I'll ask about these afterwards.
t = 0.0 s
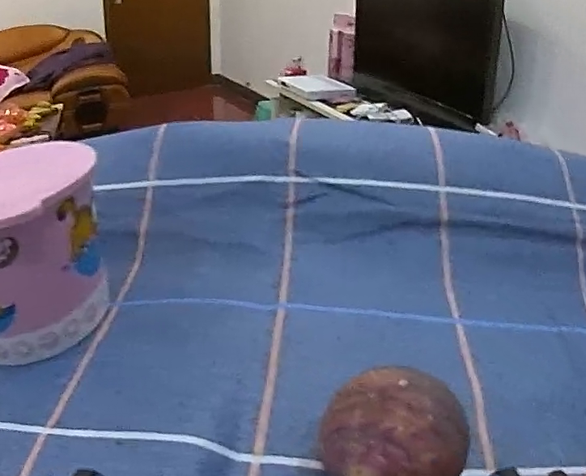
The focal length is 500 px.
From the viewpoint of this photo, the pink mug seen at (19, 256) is 7.3 inches away.
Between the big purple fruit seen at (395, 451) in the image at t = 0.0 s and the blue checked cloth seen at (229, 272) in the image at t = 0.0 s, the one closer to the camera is the big purple fruit.
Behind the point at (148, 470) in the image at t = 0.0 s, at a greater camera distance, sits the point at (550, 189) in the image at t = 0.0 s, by 5.2 inches.
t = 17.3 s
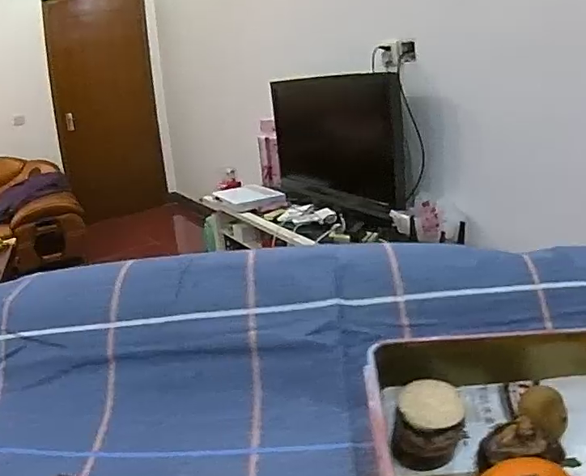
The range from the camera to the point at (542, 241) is 48.5 inches.
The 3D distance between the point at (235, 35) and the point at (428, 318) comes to 107.8 inches.
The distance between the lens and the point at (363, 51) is 69.4 inches.
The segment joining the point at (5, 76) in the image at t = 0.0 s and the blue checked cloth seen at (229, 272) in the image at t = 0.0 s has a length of 128.8 inches.
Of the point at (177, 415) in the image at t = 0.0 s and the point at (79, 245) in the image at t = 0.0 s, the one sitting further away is the point at (79, 245) in the image at t = 0.0 s.
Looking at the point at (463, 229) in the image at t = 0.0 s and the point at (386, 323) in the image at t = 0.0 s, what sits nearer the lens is the point at (386, 323) in the image at t = 0.0 s.
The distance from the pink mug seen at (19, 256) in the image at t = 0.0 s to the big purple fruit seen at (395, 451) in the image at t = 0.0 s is 6.5 inches.
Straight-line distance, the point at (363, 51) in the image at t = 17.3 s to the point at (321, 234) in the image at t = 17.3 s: 28.7 inches.
